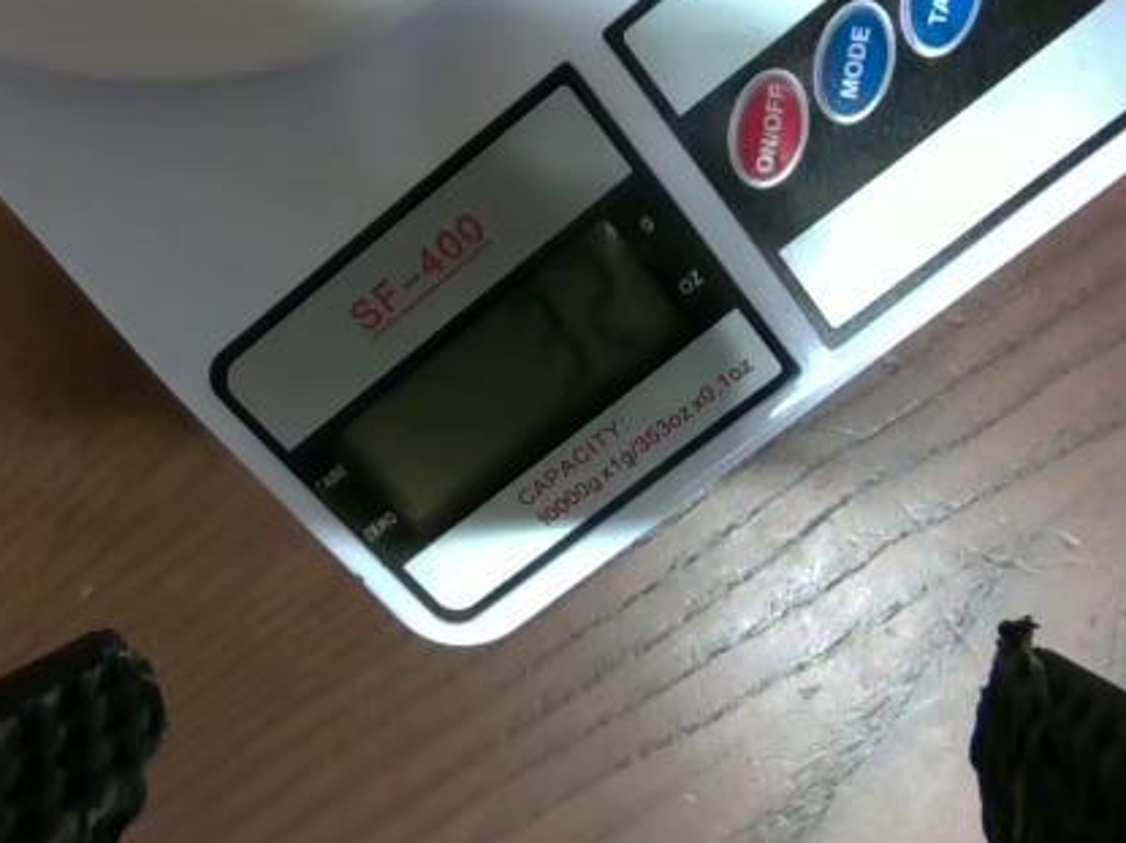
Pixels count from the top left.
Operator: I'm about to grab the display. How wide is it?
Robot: Approximately 0.021 m.
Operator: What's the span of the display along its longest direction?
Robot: It's 0.051 m long.
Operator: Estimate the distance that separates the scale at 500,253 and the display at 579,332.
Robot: I'd say 0.016 m.
